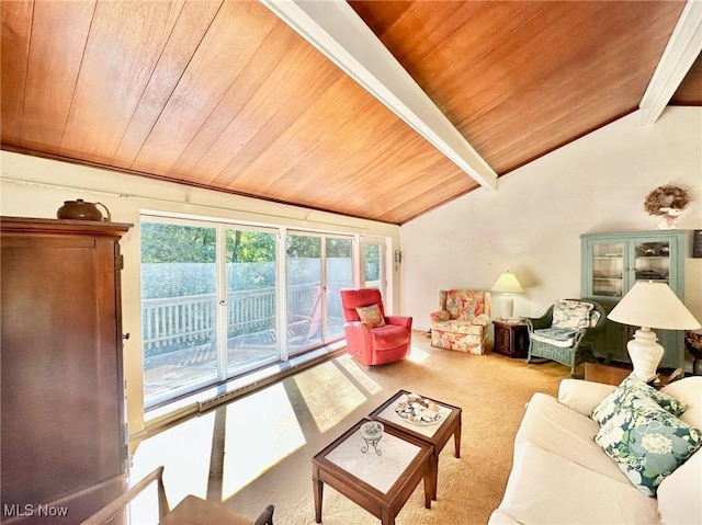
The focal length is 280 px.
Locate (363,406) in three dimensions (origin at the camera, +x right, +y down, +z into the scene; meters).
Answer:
(0.12, 1.38, 2.67)

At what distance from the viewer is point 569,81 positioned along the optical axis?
8.35 ft

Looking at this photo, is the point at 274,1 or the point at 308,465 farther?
the point at 308,465

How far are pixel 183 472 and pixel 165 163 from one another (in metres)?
2.25

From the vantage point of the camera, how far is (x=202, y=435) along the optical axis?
7.32ft

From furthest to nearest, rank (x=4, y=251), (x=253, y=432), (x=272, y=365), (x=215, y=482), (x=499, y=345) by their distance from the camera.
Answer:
(x=499, y=345) → (x=272, y=365) → (x=253, y=432) → (x=215, y=482) → (x=4, y=251)

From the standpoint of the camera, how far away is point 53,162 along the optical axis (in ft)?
6.07

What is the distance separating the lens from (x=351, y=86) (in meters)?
1.94

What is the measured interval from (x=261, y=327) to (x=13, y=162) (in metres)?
2.49

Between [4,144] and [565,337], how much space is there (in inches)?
204

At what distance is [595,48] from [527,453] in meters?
2.94

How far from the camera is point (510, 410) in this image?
8.45ft

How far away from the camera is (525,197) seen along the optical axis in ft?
14.3

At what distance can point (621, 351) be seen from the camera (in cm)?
349

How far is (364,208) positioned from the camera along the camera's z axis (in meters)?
4.41

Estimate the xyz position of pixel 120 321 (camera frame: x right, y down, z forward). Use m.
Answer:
(-0.94, 0.24, 1.13)

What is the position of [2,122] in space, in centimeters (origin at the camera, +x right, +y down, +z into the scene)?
(-193, -78, 154)

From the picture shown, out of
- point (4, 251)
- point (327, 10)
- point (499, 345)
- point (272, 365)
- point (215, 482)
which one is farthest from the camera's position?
point (499, 345)

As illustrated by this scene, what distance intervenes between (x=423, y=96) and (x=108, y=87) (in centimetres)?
213

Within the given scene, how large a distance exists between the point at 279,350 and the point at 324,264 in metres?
1.40

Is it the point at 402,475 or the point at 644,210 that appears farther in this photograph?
the point at 644,210

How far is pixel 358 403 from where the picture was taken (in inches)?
107

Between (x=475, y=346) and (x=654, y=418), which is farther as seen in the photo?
(x=475, y=346)
